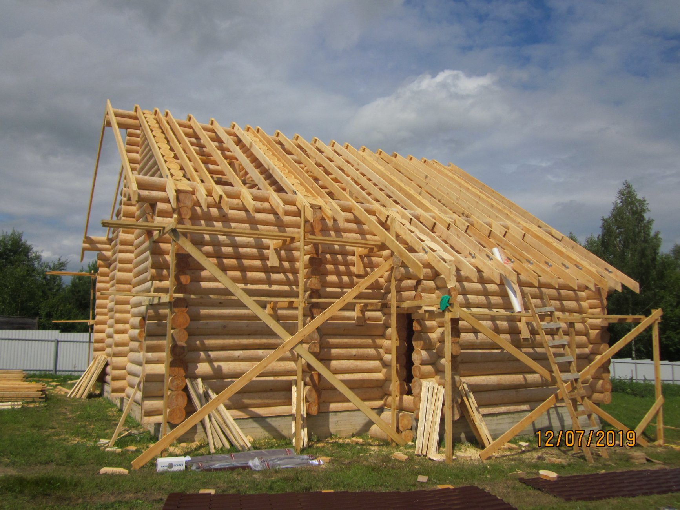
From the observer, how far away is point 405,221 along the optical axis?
10375 millimetres

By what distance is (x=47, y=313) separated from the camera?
3403cm

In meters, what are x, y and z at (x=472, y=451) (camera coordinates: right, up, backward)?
(2.17, -3.23, -8.73)

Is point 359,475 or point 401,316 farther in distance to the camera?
point 401,316

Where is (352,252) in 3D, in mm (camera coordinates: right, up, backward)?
(245, 42, -10391)

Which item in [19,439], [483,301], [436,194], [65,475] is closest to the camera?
[65,475]

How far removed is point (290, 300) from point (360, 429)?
284cm

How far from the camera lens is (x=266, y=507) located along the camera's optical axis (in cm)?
551

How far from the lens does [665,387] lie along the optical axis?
20500 millimetres

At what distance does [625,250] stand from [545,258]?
77.7 feet

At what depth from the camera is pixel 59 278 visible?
39.8 meters

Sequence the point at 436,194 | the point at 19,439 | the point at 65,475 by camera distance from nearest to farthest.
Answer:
the point at 65,475
the point at 19,439
the point at 436,194

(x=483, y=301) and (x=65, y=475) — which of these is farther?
(x=483, y=301)

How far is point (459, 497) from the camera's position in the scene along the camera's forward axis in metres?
6.24

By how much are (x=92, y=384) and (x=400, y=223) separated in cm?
925

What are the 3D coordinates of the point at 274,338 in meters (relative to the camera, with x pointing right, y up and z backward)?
(-1.14, -1.46, -9.30)

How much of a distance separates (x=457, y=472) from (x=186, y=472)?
12.1 feet

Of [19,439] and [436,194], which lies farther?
[436,194]

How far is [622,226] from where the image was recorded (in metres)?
31.0

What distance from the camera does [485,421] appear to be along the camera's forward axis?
9.58 meters

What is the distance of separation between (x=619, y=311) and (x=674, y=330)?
8.98 ft

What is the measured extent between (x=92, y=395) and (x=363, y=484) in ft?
33.0

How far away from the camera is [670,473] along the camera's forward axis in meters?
7.93
